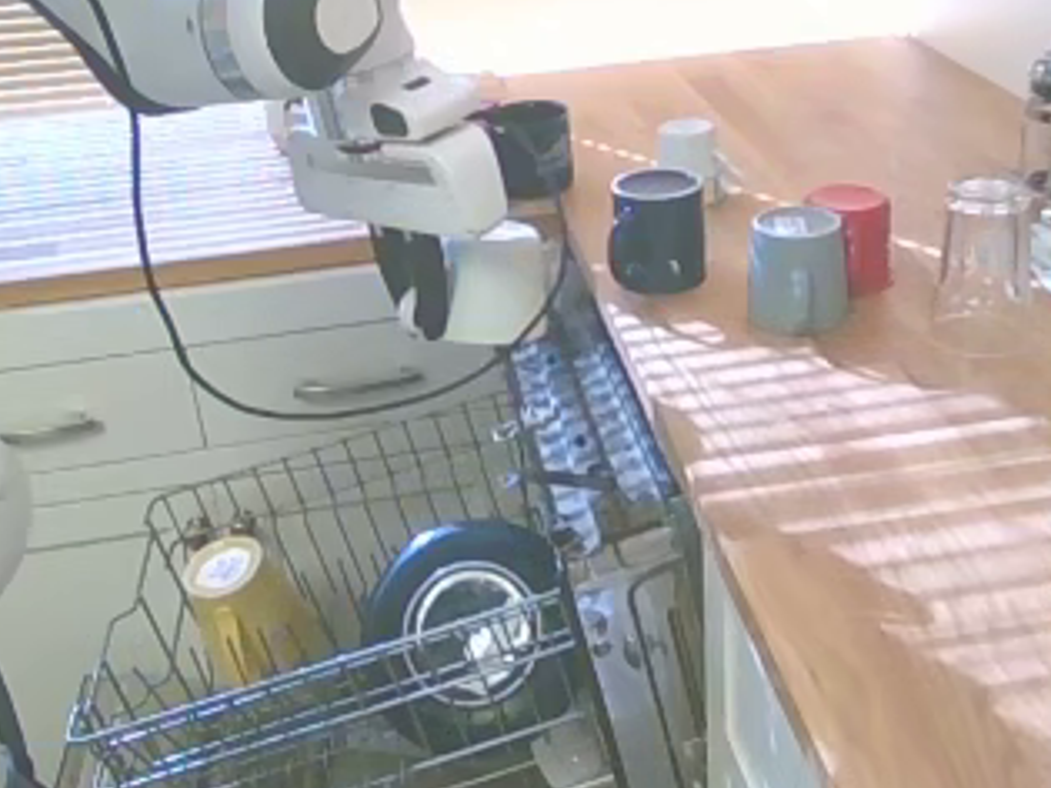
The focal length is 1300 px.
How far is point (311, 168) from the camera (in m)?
0.987
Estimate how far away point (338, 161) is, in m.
0.965
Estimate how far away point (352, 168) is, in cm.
95.8
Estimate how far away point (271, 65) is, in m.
0.783
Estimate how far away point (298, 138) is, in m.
0.980
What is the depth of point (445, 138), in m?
0.882
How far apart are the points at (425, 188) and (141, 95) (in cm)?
19.5
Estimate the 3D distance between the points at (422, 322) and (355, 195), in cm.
11.3
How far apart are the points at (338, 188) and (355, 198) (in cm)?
1.8
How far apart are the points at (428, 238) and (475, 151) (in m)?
0.101
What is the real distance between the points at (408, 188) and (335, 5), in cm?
16.1
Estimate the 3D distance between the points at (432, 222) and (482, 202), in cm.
4.8
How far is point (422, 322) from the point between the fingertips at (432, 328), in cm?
1.1
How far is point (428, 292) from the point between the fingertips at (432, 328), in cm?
4.3
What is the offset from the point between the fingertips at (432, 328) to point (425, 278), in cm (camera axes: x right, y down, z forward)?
0.1, -3.9, -3.9
